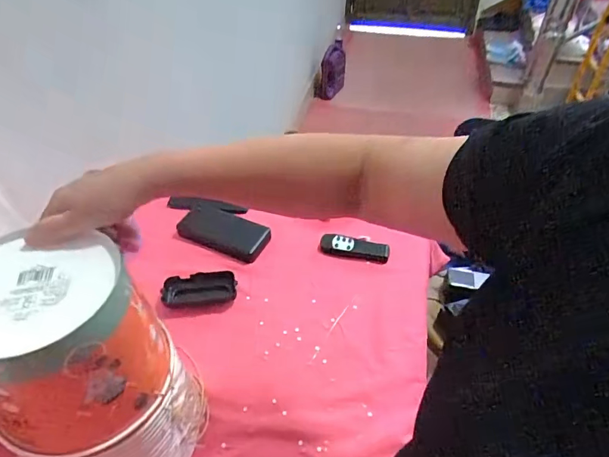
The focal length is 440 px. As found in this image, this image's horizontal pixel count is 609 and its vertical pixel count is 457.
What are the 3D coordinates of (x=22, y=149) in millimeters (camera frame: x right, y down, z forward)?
(-326, -92, 498)

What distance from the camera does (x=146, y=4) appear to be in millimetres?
286

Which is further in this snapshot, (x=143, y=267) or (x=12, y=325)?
(x=143, y=267)

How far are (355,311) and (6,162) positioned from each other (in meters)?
0.495

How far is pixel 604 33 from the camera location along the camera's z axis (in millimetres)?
1921

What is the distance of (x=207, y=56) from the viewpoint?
0.323m

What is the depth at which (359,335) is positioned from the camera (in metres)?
0.627

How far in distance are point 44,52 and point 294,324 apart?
1.476 ft

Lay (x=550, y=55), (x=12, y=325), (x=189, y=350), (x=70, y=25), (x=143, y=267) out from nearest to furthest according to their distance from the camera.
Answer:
(x=12, y=325), (x=70, y=25), (x=189, y=350), (x=143, y=267), (x=550, y=55)

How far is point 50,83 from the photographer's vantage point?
16.56 inches

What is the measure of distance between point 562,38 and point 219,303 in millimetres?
2288

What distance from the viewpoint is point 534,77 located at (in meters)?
2.213

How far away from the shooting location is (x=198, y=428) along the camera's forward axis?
0.518 metres

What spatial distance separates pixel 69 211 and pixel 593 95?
222.9 centimetres

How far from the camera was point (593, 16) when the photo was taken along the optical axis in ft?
7.004

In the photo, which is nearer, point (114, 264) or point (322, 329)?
point (114, 264)

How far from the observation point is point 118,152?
491 millimetres

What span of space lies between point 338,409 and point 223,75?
1.377ft

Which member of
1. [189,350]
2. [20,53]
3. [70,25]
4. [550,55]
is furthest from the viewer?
[550,55]

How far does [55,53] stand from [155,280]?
37.1 centimetres

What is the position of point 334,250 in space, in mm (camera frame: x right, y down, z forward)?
(50, 36, 729)

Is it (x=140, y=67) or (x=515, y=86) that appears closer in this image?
(x=140, y=67)

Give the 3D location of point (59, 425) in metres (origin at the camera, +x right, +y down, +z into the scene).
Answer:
(-0.193, 0.155, 0.345)
